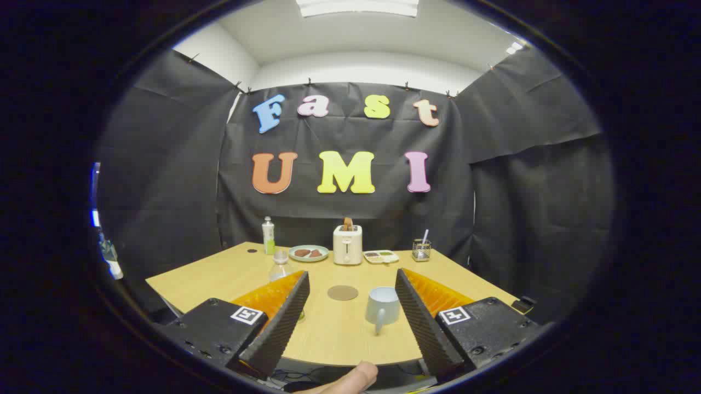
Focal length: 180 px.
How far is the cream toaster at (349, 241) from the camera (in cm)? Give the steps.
True size ≈ 12.5 cm
Endpoints: (332, 241), (362, 241)
Size in the image = 362 − 332 = 30 px
Distance from the camera = focal length × true size ÷ size in the image = 180 × 12.5 ÷ 30 = 75.0 cm
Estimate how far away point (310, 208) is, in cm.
101.7
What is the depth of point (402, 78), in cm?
109.9
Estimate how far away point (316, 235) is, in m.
1.007
